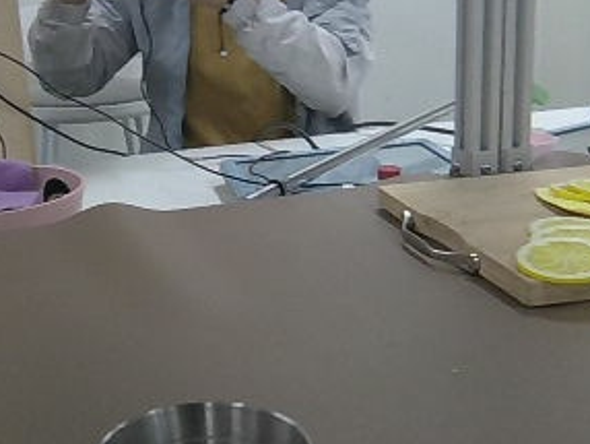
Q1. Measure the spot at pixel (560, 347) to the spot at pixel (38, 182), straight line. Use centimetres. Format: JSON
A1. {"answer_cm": 62.2}

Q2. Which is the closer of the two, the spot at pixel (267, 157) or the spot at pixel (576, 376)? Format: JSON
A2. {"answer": "spot at pixel (576, 376)"}

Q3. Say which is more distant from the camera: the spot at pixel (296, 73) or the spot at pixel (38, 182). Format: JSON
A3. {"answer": "spot at pixel (296, 73)"}

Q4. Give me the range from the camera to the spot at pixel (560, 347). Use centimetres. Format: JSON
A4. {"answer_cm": 53.3}

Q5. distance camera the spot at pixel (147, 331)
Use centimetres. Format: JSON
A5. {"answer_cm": 55.6}

